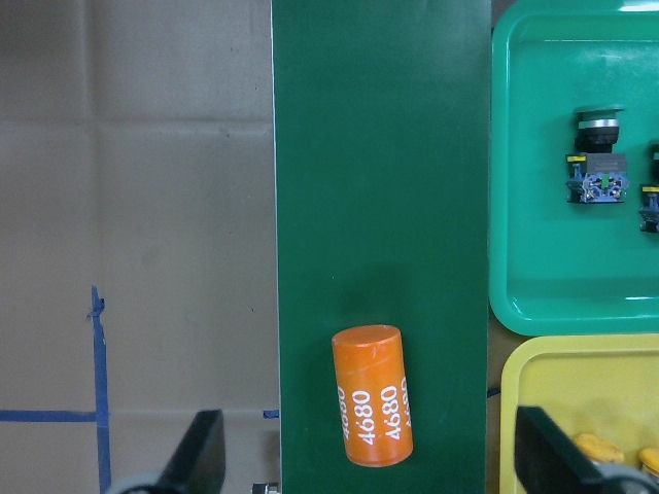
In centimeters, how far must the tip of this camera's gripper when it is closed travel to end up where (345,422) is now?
15.5

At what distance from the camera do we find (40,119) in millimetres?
390

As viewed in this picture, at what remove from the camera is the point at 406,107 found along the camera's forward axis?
322 mm

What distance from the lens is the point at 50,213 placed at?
39.6 centimetres

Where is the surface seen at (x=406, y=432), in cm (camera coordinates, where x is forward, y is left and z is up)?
(30.4, -4.5, -12.1)

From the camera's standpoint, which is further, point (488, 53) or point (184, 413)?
point (184, 413)

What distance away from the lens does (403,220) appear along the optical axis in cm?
32.9

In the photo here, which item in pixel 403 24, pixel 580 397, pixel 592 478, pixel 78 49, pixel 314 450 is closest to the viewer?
pixel 592 478

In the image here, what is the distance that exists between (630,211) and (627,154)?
48mm

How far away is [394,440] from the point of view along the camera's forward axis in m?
0.297

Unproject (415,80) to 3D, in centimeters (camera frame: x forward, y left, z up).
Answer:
(32.1, -5.4, 11.0)

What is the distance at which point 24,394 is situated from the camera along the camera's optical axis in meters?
0.406

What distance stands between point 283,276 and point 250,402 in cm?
14.6

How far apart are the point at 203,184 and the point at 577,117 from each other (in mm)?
318

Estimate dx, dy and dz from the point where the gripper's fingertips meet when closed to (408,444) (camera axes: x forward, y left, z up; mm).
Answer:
(146, -36, -69)

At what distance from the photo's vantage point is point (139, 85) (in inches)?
15.34

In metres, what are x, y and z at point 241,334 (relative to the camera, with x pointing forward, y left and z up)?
(0.406, 0.080, -0.078)

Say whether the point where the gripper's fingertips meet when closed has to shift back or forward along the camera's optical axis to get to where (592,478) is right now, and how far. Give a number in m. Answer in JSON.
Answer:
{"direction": "back", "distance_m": 0.050}

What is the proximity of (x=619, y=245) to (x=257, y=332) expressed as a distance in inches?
12.56

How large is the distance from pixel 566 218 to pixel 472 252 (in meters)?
0.128

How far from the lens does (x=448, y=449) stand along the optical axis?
1.126ft

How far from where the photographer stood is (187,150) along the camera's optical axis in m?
0.394

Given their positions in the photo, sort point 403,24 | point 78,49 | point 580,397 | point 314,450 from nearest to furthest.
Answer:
point 403,24
point 314,450
point 78,49
point 580,397

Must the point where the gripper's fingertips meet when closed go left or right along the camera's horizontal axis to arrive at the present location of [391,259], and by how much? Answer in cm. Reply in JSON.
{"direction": "right", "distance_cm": 2.8}

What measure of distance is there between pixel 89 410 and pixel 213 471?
33.8 cm

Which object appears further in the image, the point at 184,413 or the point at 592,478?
the point at 184,413

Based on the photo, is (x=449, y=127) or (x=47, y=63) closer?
(x=449, y=127)
